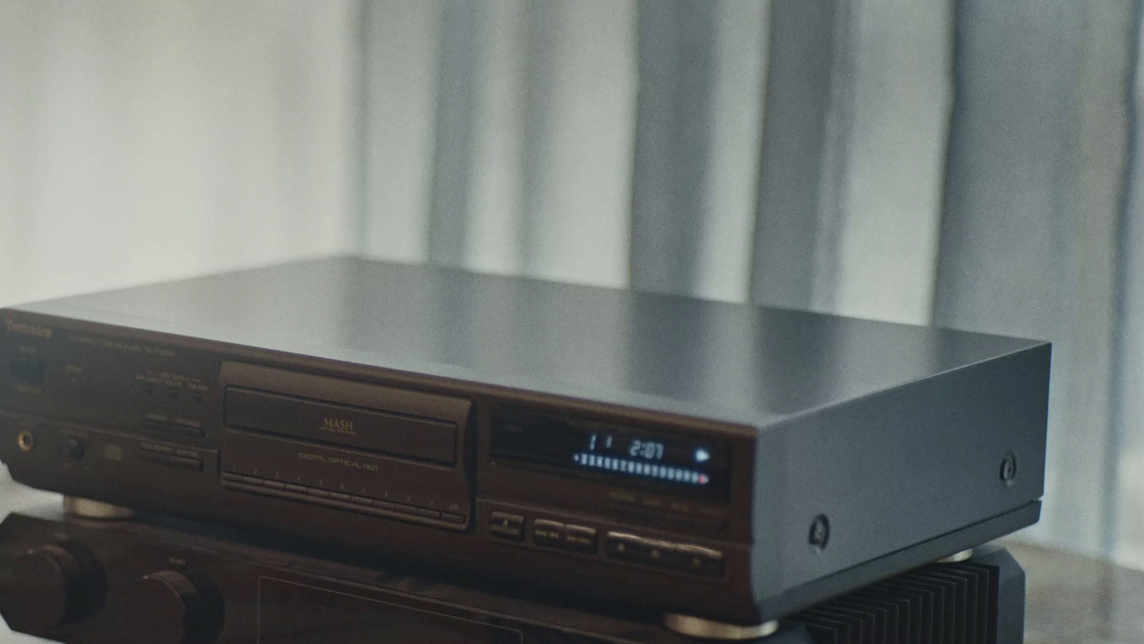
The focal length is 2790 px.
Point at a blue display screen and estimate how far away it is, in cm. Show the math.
Position in the image: (613, 452)
Endpoints: (492, 431), (728, 472)
Size in pixels = sqrt((728 - 492)**2 + (472 - 431)**2) = 240 px
Actual size ~ 10.5 cm
Depth = focal length * actual size / size in pixels = 2790 * 10.5 / 240 = 122.1 cm
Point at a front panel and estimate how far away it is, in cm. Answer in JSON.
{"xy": [386, 462], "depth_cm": 129.7}
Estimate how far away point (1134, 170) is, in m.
1.83
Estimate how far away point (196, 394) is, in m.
1.36
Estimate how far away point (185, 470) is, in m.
1.36
